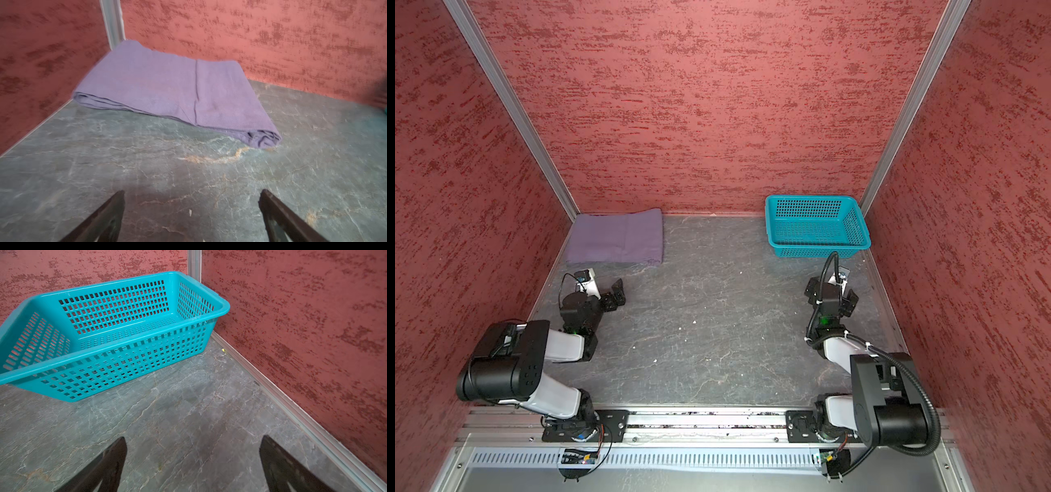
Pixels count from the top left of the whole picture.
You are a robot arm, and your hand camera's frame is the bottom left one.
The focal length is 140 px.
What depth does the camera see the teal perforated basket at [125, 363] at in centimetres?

Roughly 22.5 centimetres.

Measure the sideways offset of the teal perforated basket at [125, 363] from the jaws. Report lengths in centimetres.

11.1 centimetres left or so.

